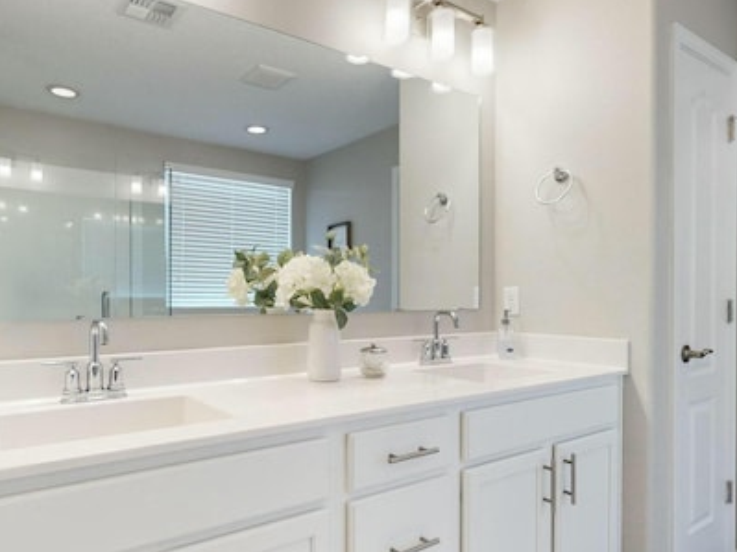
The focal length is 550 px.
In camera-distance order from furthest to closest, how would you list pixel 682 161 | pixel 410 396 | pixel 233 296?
pixel 682 161
pixel 233 296
pixel 410 396

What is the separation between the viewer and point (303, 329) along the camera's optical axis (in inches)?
73.2

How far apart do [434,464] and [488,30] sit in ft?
5.84

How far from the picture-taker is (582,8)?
212cm

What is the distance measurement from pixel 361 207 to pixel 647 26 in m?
1.14

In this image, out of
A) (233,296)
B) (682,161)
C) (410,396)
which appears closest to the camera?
(410,396)

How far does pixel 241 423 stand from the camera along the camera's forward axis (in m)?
1.10

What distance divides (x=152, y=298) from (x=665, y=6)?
1967 millimetres

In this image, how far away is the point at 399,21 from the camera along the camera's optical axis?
6.65 ft

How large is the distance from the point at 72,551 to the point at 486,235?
189cm

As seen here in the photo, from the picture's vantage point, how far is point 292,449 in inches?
44.9

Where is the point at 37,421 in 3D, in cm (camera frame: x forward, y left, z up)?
(124, 75, -33)

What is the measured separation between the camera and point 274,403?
1334mm

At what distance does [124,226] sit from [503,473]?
4.13 feet

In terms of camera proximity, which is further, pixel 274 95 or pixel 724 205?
pixel 724 205

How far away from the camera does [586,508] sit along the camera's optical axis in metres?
1.75

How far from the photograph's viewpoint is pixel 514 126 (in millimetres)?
2343

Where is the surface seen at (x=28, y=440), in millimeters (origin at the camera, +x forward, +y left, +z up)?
(1230, 768, -372)

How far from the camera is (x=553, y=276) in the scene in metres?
2.17

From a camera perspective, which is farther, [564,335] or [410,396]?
[564,335]

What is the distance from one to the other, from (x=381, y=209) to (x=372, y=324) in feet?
1.40

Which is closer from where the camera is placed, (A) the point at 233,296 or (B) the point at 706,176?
(A) the point at 233,296

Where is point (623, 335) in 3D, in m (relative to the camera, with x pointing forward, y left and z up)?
(1.94, -0.90, -0.21)
